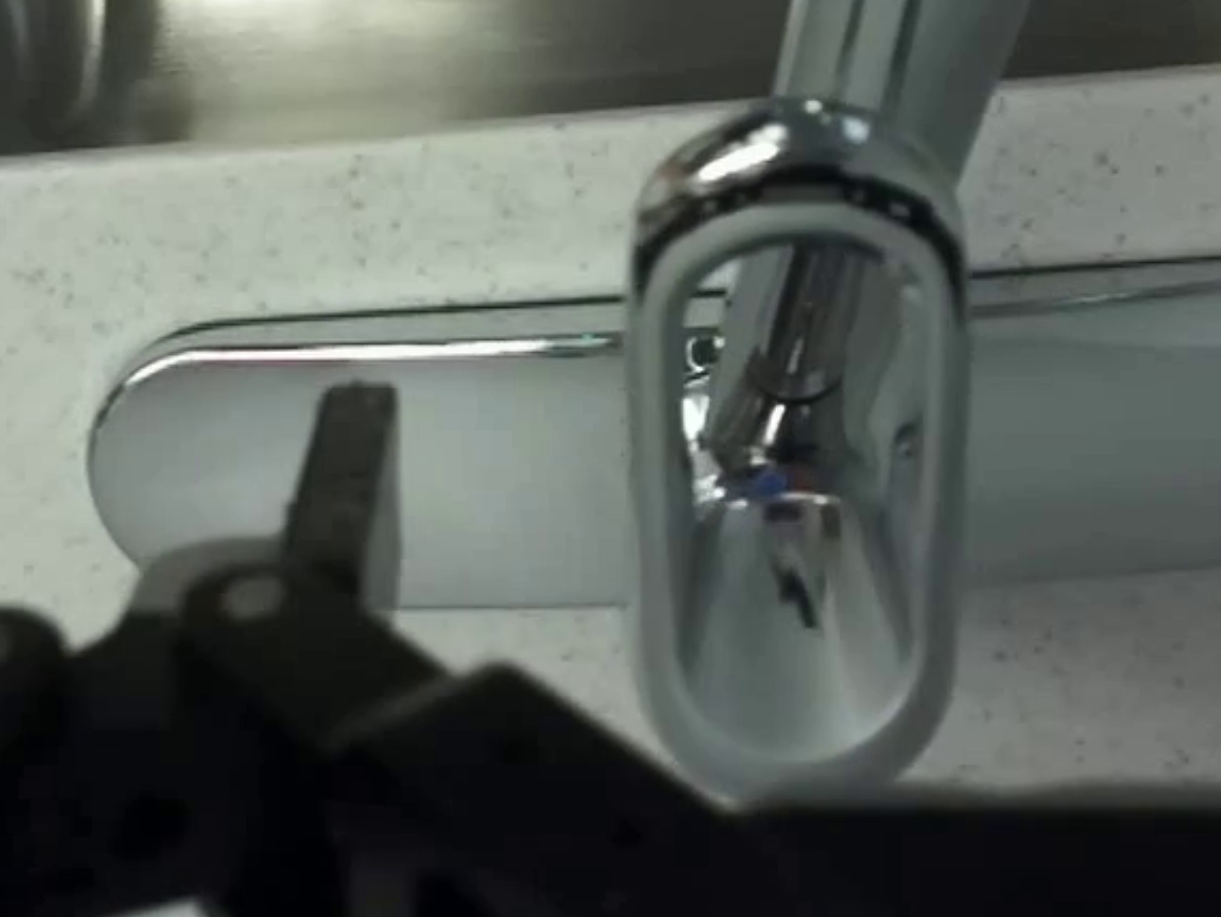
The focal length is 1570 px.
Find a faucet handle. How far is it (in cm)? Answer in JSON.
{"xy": [793, 440], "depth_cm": 20.7}
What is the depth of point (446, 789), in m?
0.089
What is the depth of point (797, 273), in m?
0.207
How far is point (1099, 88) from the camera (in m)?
0.285
